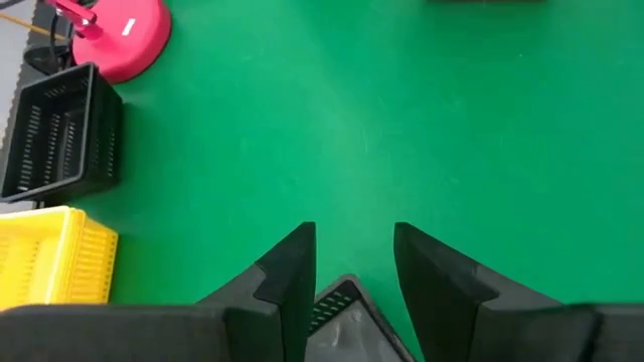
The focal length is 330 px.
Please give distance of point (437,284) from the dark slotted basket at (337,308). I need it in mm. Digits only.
216
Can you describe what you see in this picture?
I see my two dark gripper fingers over a green surface, with a black slotted basket, a yellow basket and a round pink base with an arm on the left, and a dark object with a perforated edge partly visible below the fingers.
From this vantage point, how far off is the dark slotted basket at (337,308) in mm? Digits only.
273
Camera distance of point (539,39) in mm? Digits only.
312
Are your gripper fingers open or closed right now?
My gripper fingers are open, with a gap between them.
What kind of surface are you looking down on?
I'm looking down on a smooth, plain green surface.
